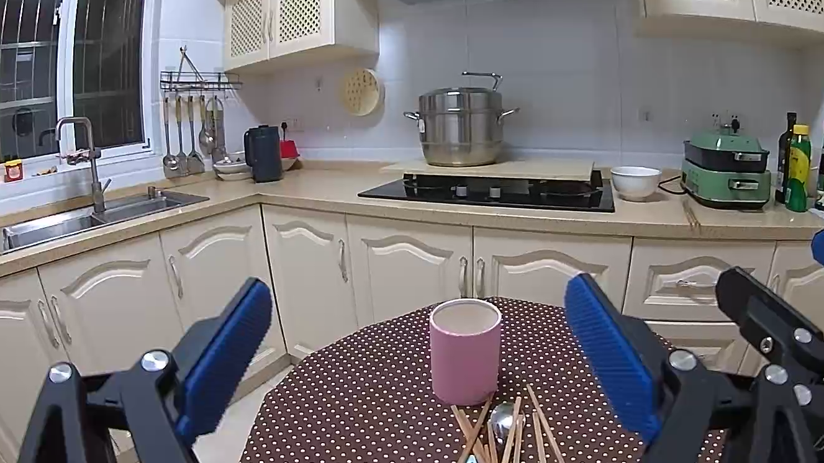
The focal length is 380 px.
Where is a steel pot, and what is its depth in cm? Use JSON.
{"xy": [460, 122], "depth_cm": 115.4}
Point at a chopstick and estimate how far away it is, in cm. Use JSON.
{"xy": [467, 450], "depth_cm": 30.2}
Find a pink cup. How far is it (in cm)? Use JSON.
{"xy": [477, 346], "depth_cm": 37.2}
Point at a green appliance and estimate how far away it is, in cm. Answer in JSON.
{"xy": [725, 167], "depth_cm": 73.8}
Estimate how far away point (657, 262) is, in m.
0.747
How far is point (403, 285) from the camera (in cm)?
108.1
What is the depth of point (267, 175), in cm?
151.8
